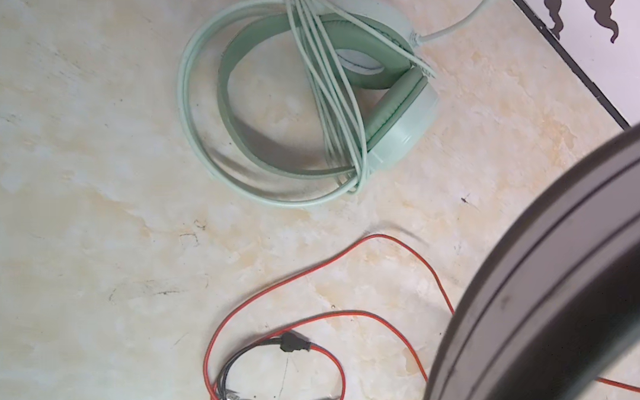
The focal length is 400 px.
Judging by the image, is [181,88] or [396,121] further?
[181,88]

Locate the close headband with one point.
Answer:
(559,265)

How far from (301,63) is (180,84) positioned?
11.4cm

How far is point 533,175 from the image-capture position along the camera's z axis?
52.2 centimetres

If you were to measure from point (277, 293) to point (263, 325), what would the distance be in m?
0.030

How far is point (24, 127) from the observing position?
36.4cm

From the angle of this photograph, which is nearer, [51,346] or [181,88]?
[51,346]

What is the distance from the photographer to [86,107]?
14.83 inches

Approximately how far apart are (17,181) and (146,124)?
9.2 cm

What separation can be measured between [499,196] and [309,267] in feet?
0.897

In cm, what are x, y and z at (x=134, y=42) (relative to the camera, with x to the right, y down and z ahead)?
(-14.4, -11.9, 39.2)

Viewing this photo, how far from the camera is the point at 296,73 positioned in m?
0.432

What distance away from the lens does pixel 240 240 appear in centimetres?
39.7

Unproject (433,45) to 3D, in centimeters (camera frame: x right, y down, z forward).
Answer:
(14.3, -17.8, 48.9)

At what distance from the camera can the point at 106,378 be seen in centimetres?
35.6

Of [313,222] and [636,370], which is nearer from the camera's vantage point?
[313,222]

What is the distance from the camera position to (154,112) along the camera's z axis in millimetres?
390

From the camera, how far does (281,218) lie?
0.410 meters
